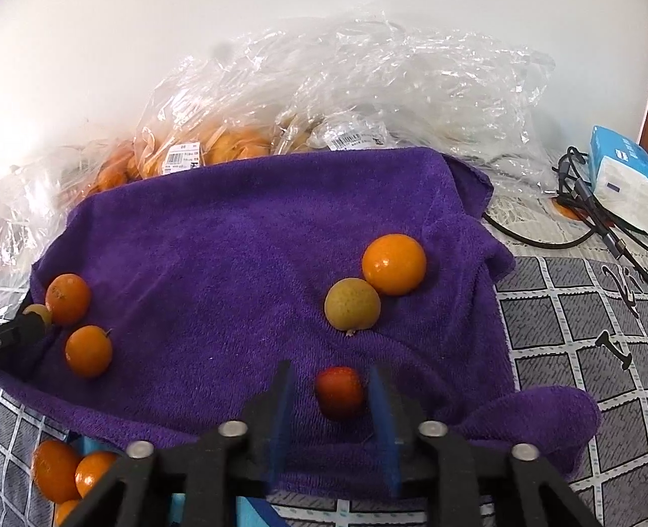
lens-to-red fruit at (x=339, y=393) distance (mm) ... 115
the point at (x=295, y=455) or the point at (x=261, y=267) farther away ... point at (x=261, y=267)
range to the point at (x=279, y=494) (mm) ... 105
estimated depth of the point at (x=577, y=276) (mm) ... 159
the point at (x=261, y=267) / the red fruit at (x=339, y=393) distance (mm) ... 102
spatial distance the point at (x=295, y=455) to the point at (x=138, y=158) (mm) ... 364
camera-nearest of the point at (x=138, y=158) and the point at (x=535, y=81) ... point at (x=535, y=81)
